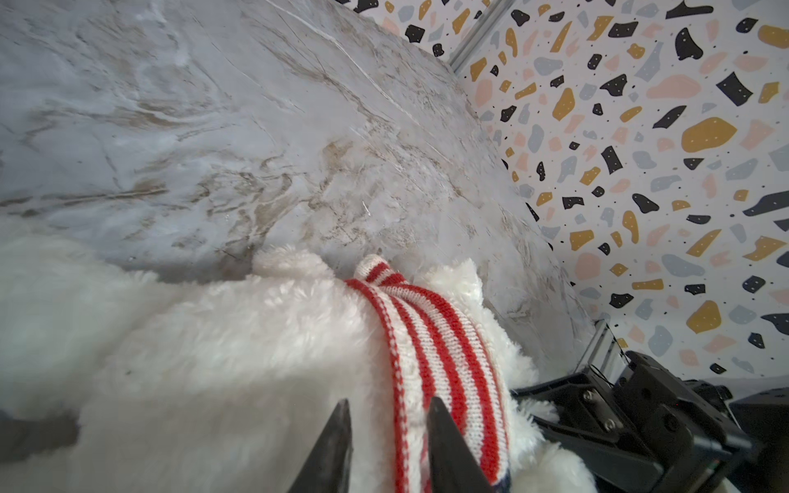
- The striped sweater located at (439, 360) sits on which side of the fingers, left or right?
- Right
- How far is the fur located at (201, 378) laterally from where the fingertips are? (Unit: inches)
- 2.7in left
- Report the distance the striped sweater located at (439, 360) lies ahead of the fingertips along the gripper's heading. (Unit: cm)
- 3.5cm
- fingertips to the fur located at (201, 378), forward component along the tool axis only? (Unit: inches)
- 0.5in
